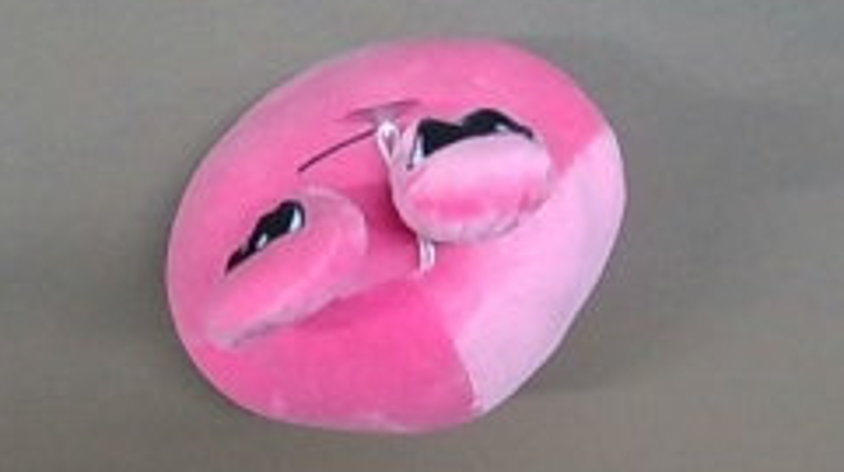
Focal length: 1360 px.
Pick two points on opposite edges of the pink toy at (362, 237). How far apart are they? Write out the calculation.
Physical size ≈ 17.7 cm
Endpoints: (169, 237), (614, 237)
Size in the image = 614 - 169 = 445 px
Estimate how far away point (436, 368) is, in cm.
49.2
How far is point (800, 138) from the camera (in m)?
0.60
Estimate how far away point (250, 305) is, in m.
0.44
